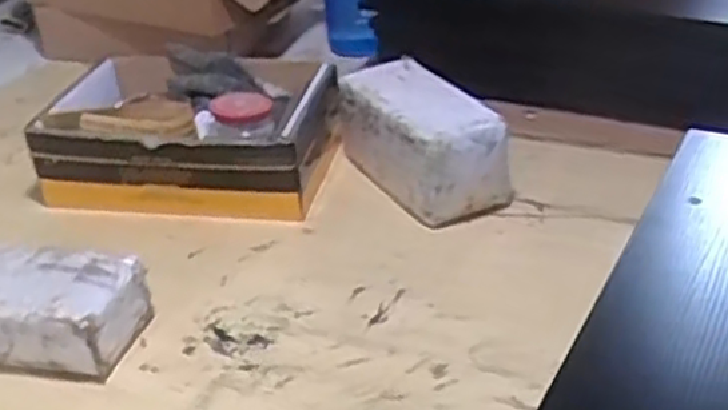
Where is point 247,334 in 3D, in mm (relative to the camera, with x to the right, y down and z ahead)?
(-108, 120, 842)

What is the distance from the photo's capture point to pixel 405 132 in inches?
39.01

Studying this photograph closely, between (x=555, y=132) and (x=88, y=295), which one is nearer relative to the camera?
(x=88, y=295)

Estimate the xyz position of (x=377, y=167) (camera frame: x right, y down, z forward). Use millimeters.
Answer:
(16, -43, 1073)

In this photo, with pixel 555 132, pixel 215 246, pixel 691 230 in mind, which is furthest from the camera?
pixel 555 132

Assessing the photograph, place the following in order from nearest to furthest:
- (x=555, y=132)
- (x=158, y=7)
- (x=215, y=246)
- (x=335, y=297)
(x=335, y=297), (x=215, y=246), (x=555, y=132), (x=158, y=7)

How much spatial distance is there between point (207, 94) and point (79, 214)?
0.234 metres

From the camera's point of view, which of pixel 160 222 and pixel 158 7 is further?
pixel 158 7

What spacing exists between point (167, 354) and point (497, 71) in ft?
2.231

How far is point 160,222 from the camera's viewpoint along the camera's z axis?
1041 mm

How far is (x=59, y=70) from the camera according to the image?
1.583 meters

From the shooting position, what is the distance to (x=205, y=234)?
1017 millimetres

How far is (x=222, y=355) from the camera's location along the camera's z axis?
0.817 meters

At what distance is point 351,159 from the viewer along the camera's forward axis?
1166mm

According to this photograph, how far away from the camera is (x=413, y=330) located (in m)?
0.827

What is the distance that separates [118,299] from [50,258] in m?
0.095

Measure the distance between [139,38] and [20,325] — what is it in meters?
0.870

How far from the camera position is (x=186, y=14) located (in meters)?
1.468

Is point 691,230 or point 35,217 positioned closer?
point 691,230

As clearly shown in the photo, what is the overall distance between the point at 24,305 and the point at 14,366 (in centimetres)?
5.6

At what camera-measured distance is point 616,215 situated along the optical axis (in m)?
0.972

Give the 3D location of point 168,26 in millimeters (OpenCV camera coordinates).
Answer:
(-314, -287, 1503)

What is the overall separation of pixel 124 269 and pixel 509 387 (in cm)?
36.4
